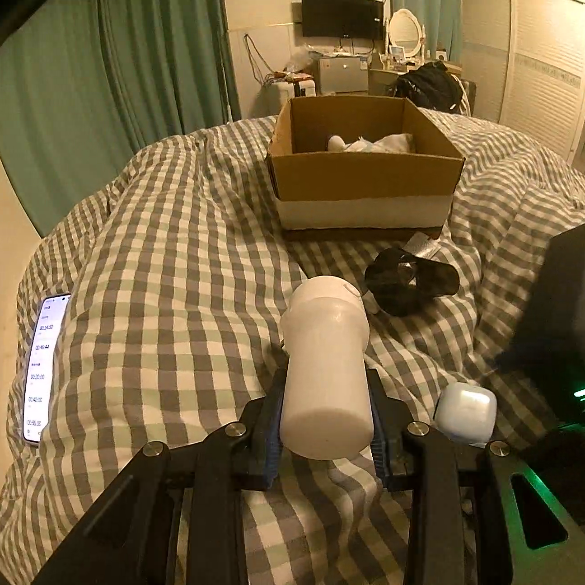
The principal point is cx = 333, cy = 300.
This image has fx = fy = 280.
1. Using a camera-centered coordinate system with x right, y down, z forward, where is the white bottle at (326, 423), in mm?
(1, 37, 83)
